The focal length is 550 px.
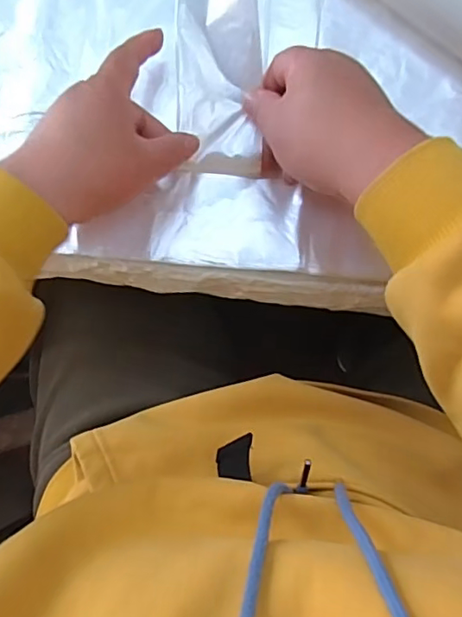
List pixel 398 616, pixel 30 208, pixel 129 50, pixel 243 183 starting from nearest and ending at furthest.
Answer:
pixel 398 616, pixel 30 208, pixel 129 50, pixel 243 183

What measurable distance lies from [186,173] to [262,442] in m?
0.197

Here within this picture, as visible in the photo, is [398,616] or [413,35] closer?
[398,616]

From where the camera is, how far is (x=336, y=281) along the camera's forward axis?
0.387 meters

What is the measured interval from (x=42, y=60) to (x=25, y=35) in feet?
0.074

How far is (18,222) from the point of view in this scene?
0.962 feet

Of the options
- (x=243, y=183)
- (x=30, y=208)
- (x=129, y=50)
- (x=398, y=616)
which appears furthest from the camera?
(x=243, y=183)

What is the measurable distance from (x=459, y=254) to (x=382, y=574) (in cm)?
14.3

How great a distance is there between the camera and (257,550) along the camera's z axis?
23.5cm

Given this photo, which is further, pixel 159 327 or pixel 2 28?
pixel 159 327

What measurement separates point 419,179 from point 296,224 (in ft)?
0.384

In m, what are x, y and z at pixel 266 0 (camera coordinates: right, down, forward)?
(0.024, -0.223, 0.413)

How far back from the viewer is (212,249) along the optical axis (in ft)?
1.272

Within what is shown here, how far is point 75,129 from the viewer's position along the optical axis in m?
0.311

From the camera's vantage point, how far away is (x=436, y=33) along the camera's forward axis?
0.407m

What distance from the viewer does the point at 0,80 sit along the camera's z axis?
40.5 centimetres

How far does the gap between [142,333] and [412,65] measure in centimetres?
31.4

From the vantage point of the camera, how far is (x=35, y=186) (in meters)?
0.294

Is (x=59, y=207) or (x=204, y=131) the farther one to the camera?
(x=204, y=131)

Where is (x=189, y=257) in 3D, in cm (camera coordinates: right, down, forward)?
(-3.0, -3.6, 38.8)

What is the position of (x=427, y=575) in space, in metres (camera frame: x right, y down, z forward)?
(0.078, 0.107, 0.220)

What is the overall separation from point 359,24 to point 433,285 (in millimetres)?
239

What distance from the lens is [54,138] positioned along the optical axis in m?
0.307
